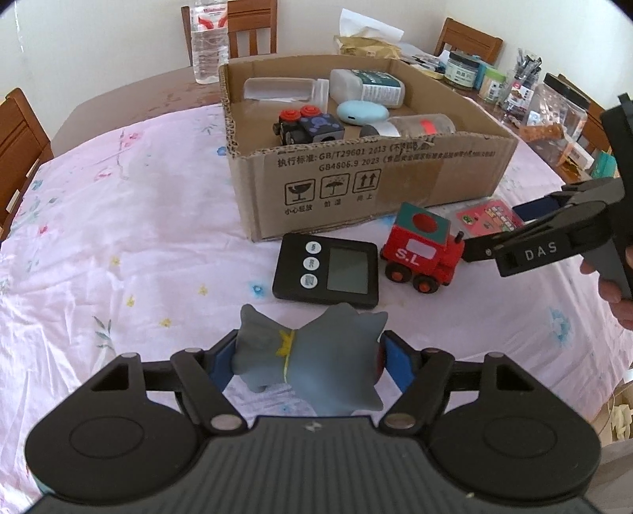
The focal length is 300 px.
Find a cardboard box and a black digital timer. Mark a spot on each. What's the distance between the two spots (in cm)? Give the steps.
Cardboard box: pixel (317, 186), depth: about 18.5 cm
Black digital timer: pixel (317, 270), depth: about 19.3 cm
Difference across the image: about 5.4 cm
Depth difference = 19.3 - 18.5 = 0.8 cm
Total distance = sqrt(difference across the image^2 + depth difference^2) = sqrt(5.4^2 + 0.8^2) = 5.5 cm
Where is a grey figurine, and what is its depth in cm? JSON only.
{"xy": [328, 359], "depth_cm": 12.3}
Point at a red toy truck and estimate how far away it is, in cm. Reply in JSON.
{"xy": [420, 248], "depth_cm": 16.9}
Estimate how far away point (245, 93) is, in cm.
26.2
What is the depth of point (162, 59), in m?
0.879
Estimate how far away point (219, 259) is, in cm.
20.1
